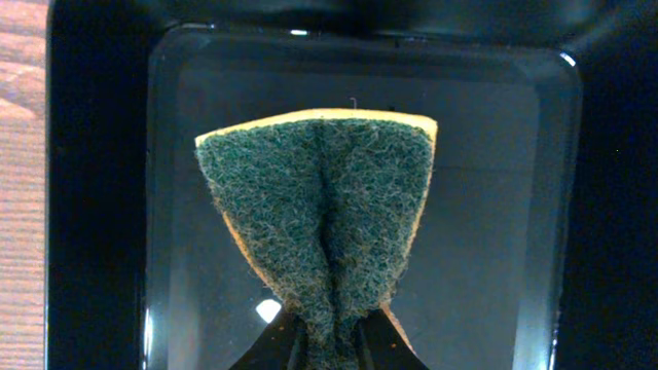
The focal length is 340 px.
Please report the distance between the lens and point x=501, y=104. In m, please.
0.133 m
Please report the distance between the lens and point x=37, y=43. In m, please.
0.132 m
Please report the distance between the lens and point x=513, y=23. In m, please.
0.118 m
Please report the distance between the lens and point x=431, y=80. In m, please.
0.132 m
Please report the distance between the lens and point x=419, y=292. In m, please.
0.139 m
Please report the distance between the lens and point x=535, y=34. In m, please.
0.122 m
